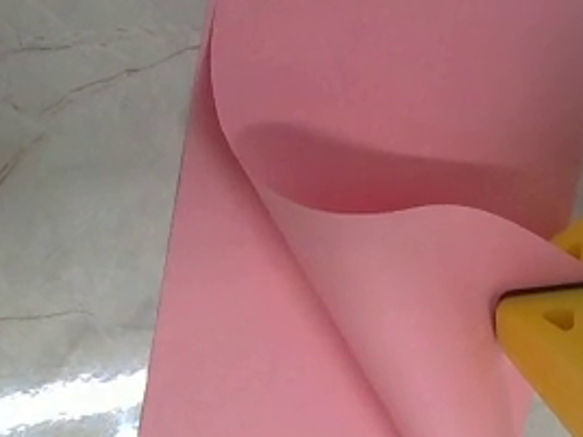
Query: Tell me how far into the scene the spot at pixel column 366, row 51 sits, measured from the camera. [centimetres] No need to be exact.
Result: 15 centimetres.
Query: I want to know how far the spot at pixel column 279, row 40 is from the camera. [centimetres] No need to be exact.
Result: Roughly 13 centimetres.
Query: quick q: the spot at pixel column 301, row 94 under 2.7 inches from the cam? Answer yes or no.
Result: No
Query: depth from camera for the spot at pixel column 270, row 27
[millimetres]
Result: Roughly 132 millimetres from the viewpoint.
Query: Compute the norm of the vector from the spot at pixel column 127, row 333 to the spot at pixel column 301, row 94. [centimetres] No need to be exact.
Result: Straight line: 5 centimetres.
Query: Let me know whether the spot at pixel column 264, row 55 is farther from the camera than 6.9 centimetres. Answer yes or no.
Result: Yes
